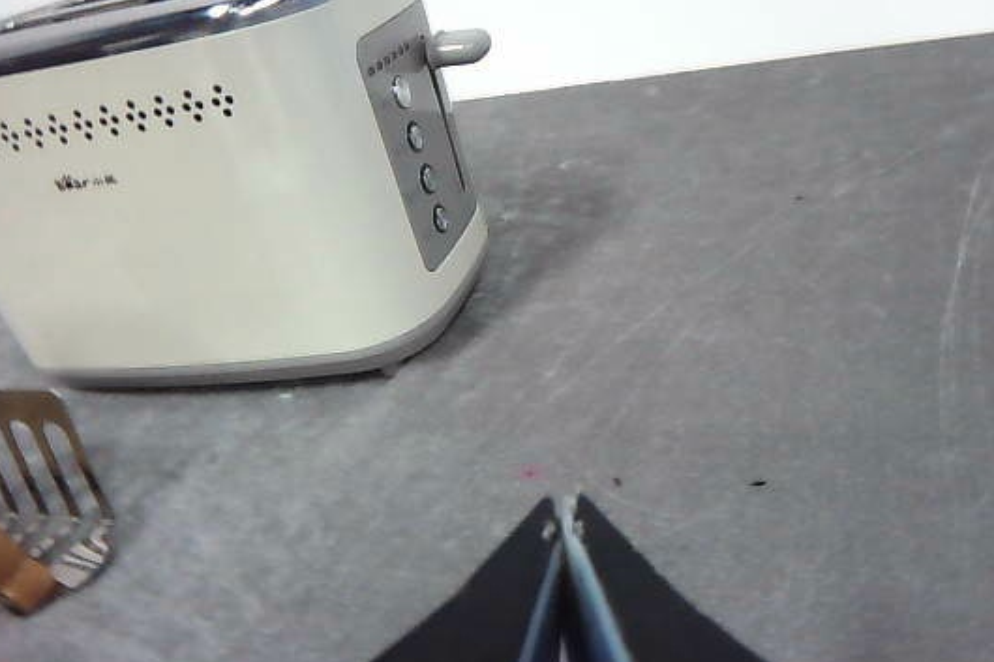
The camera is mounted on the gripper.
Q: If the toaster seen at x=209, y=175 were turned to face the button seen at x=402, y=90, would it be facing to the right or left in the photo?
A: right
Q: A horizontal scan of the image sees the button seen at x=402, y=90 before the toaster seen at x=209, y=175. At which edge, right or left, does the scan finish?
A: left
